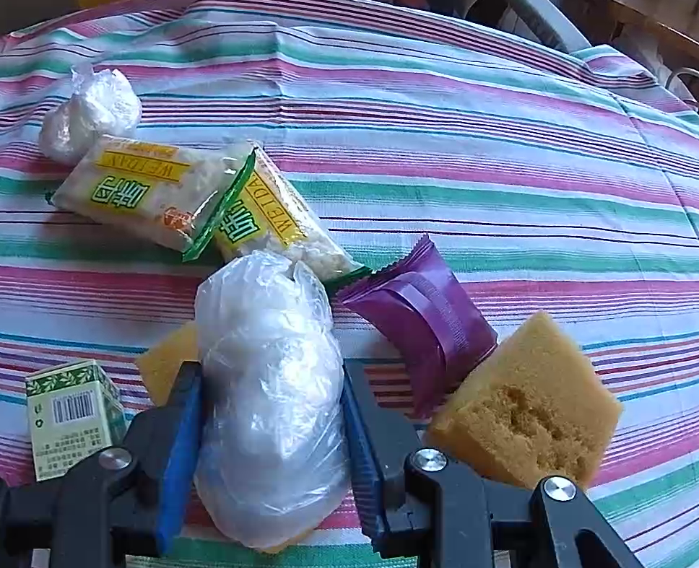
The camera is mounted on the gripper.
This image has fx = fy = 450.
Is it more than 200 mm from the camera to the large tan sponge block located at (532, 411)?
no

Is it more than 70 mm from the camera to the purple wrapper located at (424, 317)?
yes

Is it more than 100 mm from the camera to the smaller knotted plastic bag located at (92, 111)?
yes

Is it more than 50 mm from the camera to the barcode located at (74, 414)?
yes

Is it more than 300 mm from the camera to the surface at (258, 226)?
no

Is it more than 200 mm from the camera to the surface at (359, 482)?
no

